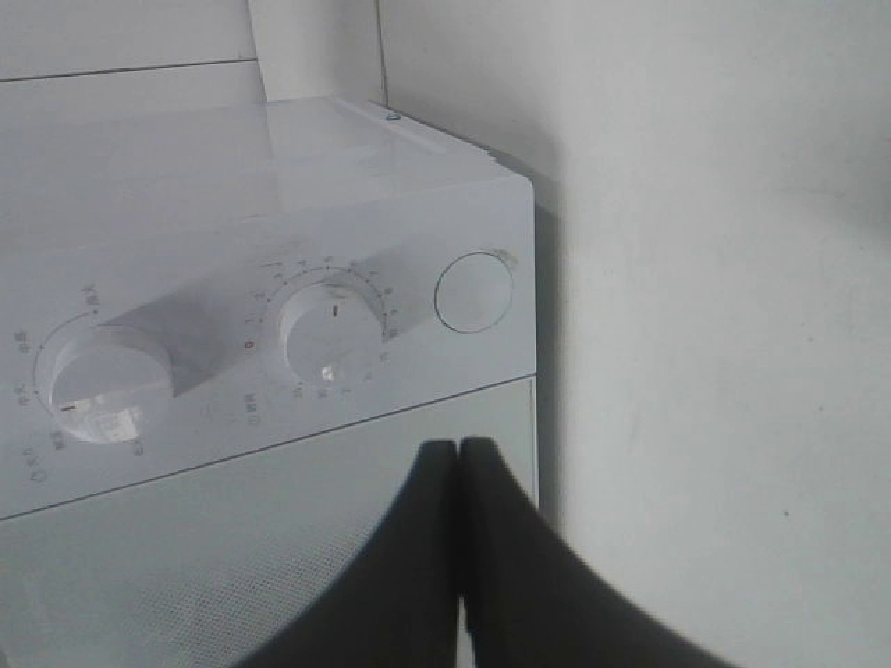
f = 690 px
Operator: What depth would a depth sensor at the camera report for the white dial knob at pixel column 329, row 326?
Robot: 24.9 cm
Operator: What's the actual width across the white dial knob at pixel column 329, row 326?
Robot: 3.7 cm
